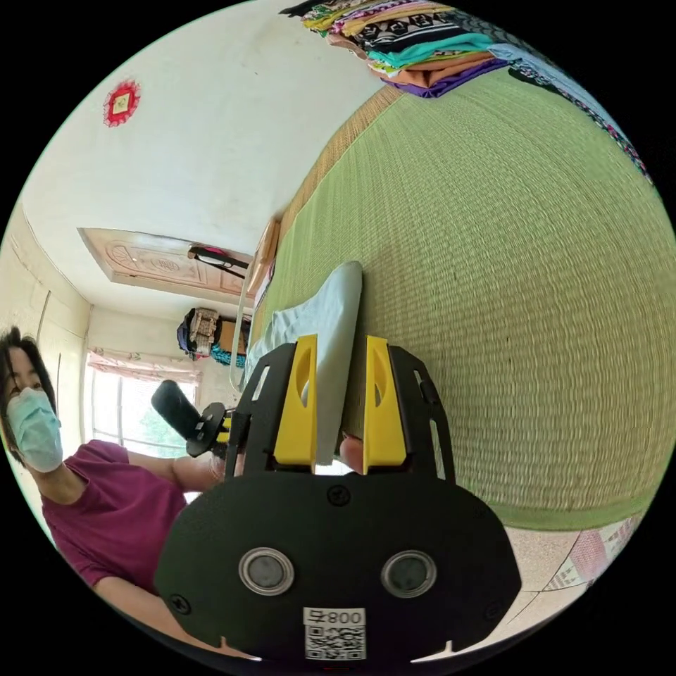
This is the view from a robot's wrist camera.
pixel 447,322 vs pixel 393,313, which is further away pixel 393,313
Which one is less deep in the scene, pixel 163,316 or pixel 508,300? pixel 508,300
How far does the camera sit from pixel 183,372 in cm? 256.8 cm
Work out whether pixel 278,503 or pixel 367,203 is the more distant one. pixel 367,203
